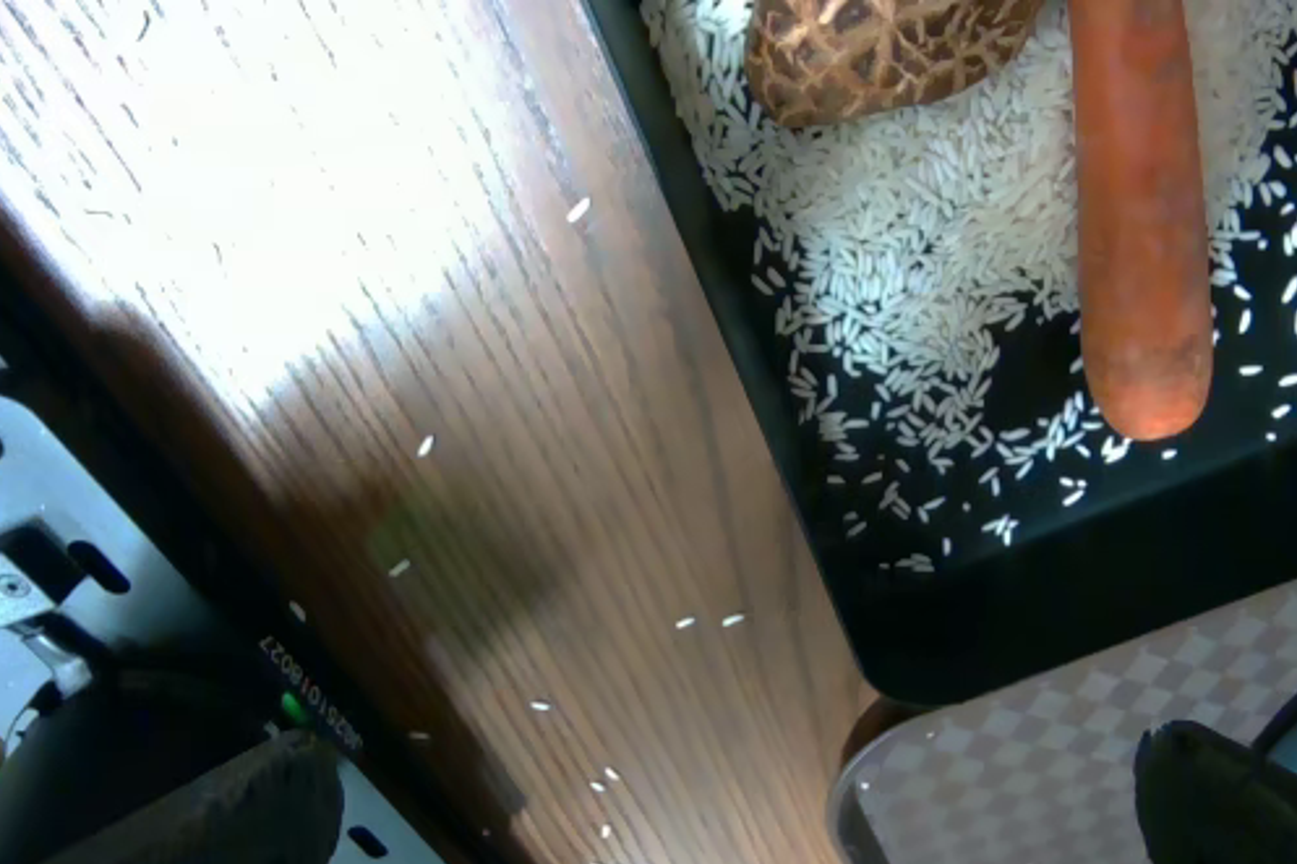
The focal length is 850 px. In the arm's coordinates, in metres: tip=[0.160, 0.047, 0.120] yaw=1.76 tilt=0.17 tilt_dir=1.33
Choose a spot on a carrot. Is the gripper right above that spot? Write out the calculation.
Carrot: at (1146, 348)
Spot straight below the gripper: (654, 338)
Gap right in the image ~ 0.109 m
Gap up in the image ~ 0.006 m
Image right, in the arm's axes = (cos(yaw), sin(yaw)) = (cos(1.76), sin(1.76)) = (-0.188, 0.982)
Image up, in the arm's axes = (-sin(yaw), cos(yaw)) = (-0.982, -0.188)
Move = gap right * image right + gap up * image up = 0.109 * (-0.188, 0.982) + 0.006 * (-0.982, -0.188) = (-0.026, 0.106) m
Target = tip + move = (0.160, 0.047) + (-0.026, 0.106) = (0.134, 0.153) m
Length of the move = sqrt((-0.026)**2 + 0.106**2) = 0.109 m
Lined up (within 0.02 m)? 0.109 >= 0.02, so no
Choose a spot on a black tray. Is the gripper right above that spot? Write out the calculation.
Black tray: at (1199, 525)
Spot straight below the gripper: (654, 338)
Gap right in the image ~ 0.153 m
Gap up in the image ~ -0.057 m
Image right, in the arm's axes = (cos(yaw), sin(yaw)) = (cos(1.76), sin(1.76)) = (-0.188, 0.982)
Image up, in the arm's axes = (-sin(yaw), cos(yaw)) = (-0.982, -0.188)
Move = gap right * image right + gap up * image up = 0.153 * (-0.188, 0.982) + (-0.057) * (-0.982, -0.188) = (0.027, 0.161) m
Target = tip + move = (0.160, 0.047) + (0.027, 0.161) = (0.187, 0.208) m
Length of the move = sqrt(0.027**2 + 0.161**2) = 0.163 m
Lined up (within 0.02 m)? 0.163 >= 0.02, so no
